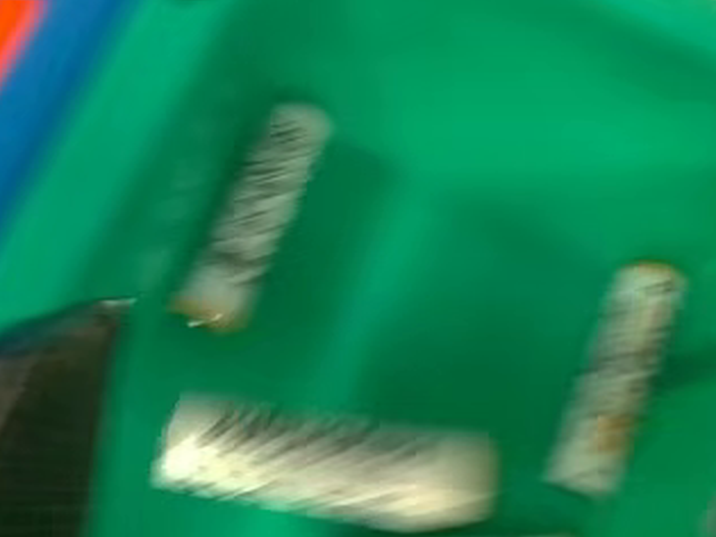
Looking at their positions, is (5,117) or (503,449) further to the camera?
(503,449)

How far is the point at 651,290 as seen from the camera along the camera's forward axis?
0.200m

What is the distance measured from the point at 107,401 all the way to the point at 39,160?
0.043m

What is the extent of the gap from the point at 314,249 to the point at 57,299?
8.8cm

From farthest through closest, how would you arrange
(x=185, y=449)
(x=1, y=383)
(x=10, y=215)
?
(x=185, y=449), (x=10, y=215), (x=1, y=383)

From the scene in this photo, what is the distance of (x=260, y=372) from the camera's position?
0.186m

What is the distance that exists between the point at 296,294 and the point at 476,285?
0.040 metres

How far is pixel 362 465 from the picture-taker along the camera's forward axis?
17.3cm

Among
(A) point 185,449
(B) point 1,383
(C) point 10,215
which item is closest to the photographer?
(B) point 1,383

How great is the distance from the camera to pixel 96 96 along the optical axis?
11.8 centimetres

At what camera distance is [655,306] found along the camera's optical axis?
198 millimetres

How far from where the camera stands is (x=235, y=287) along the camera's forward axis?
0.178 metres

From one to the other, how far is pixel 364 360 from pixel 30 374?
0.125m

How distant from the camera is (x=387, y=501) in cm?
17.2

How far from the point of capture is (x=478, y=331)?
0.653 feet

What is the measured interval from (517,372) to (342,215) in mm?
51

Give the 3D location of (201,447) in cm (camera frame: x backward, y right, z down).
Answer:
(-16.9, -3.0, 3.4)

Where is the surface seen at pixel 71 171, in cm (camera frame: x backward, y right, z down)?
(-11.5, -3.7, -1.3)

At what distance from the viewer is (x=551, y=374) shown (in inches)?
7.87

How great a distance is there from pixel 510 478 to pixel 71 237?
0.115 m

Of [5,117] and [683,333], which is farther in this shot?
[683,333]

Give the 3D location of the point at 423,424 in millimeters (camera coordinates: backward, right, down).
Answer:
(-192, 14, 33)

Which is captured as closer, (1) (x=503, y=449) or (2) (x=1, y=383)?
(2) (x=1, y=383)
